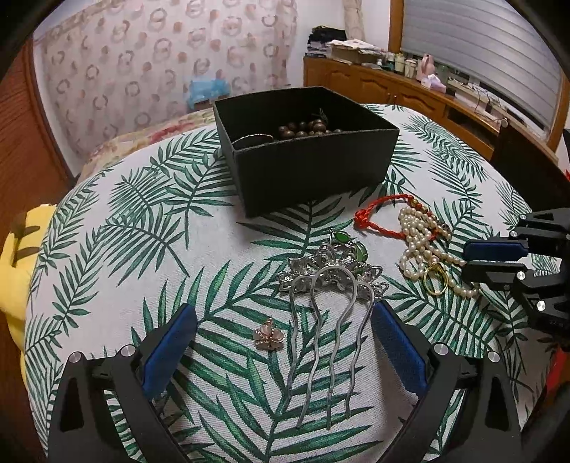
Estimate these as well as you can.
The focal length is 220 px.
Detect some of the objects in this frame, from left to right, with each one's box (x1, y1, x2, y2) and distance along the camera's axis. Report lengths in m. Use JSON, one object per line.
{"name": "blue plastic bag", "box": [187, 79, 231, 109], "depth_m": 1.460}
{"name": "black box", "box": [214, 87, 399, 217], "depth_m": 0.135}
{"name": "pink flower charm", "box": [253, 318, 285, 351], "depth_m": 0.106}
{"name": "silver hair comb", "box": [277, 231, 388, 430], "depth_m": 0.128}
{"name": "wooden cabinet", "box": [304, 60, 326, 87], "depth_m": 1.623}
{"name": "wooden cabinet", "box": [326, 69, 360, 101], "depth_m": 1.376}
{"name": "red string bracelet", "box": [354, 194, 437, 241], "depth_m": 0.148}
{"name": "wooden cabinet", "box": [358, 74, 394, 104], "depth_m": 1.194}
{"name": "wooden cabinet", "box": [391, 86, 446, 121], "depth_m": 0.966}
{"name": "pearl necklace", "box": [398, 207, 480, 298], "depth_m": 0.149}
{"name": "gold ring", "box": [423, 262, 449, 297], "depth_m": 0.125}

